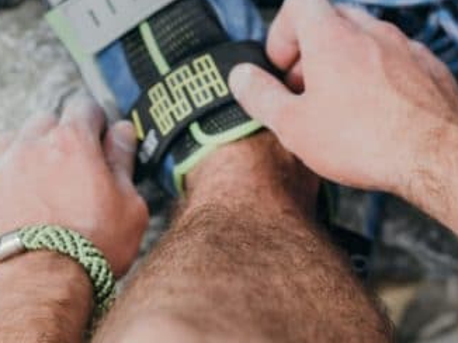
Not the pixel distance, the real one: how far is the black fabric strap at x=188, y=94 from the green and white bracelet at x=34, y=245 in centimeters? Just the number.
10.4
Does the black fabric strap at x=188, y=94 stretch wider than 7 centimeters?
no
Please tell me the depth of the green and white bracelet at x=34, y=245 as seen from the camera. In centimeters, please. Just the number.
73.6
